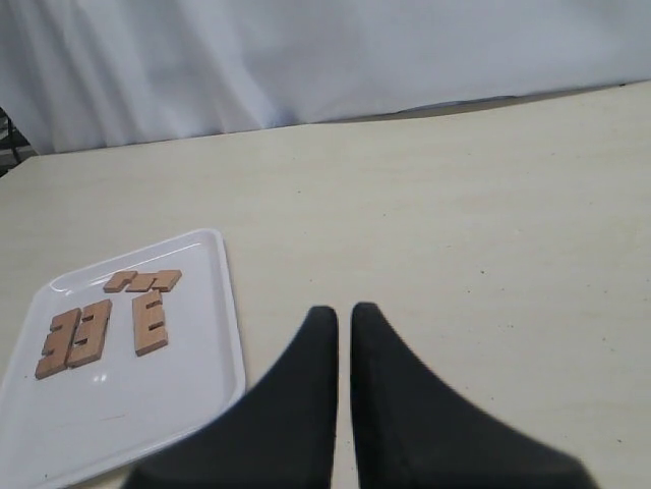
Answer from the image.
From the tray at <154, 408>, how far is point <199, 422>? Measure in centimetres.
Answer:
4
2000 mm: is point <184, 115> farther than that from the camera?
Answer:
nope
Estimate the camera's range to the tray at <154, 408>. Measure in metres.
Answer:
0.37
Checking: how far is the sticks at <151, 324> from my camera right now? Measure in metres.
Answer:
0.44
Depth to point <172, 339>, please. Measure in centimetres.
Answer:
42
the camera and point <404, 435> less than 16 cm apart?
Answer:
yep
